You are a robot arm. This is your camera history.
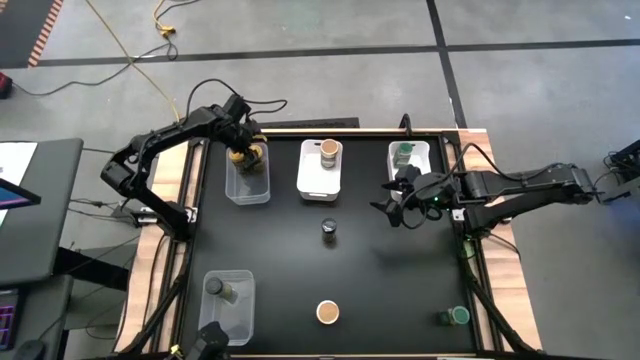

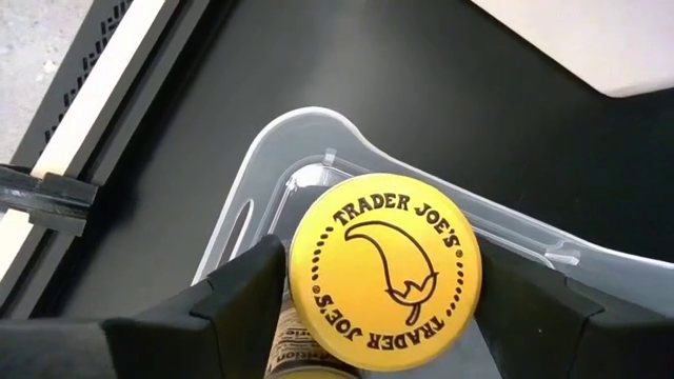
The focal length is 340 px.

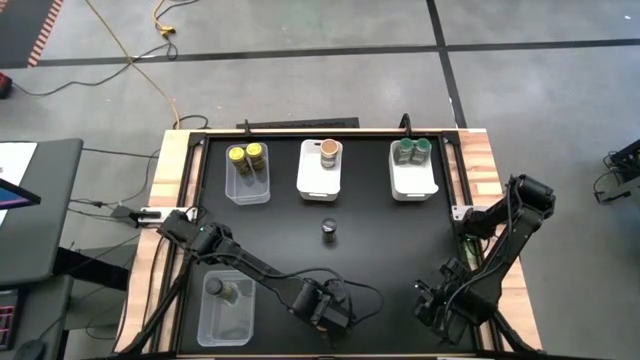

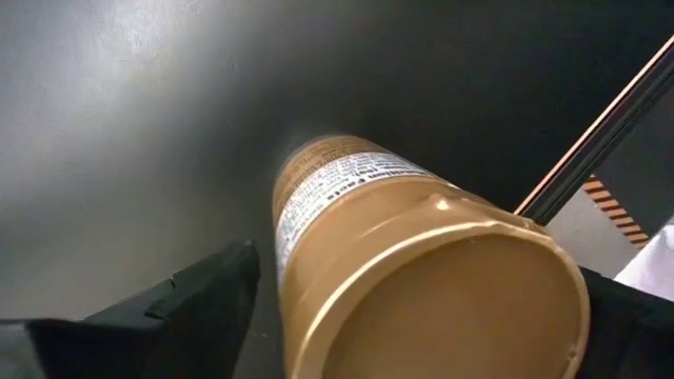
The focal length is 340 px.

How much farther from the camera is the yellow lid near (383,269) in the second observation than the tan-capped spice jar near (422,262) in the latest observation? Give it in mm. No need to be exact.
28

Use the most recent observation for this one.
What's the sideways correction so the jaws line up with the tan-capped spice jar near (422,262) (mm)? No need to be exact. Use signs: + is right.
4

